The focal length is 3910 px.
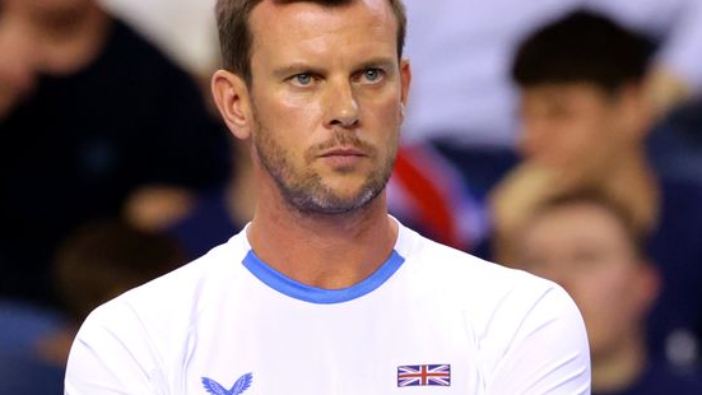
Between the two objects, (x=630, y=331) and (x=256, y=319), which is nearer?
(x=256, y=319)

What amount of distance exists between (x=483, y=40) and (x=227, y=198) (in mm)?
1825

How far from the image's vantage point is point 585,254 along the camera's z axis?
12.9 m

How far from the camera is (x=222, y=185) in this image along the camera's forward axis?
14840 millimetres

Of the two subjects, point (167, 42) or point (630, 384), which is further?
point (167, 42)

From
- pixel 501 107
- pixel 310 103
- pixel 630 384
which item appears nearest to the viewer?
pixel 310 103

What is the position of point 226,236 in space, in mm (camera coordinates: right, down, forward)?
(-443, 138, 13871)

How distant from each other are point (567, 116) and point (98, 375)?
7512 millimetres

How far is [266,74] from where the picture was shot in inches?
257

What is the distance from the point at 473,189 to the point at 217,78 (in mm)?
8187

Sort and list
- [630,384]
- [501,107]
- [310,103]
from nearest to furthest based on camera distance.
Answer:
[310,103] → [630,384] → [501,107]

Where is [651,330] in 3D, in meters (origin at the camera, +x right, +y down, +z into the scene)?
(1.05, 0.46, 13.64)

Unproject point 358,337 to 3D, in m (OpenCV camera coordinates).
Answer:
(0.01, 0.24, 6.73)

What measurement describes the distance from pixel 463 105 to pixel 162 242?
278 cm

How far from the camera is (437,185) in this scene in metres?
14.3

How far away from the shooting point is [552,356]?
22.0 ft

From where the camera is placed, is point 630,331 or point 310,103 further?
point 630,331

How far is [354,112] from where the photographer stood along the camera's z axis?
6.36 m

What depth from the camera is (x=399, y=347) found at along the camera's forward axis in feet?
22.1

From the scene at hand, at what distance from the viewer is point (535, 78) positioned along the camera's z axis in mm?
13962

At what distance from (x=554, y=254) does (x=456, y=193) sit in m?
1.76

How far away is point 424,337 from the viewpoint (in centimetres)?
675

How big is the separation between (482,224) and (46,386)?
1.91 m
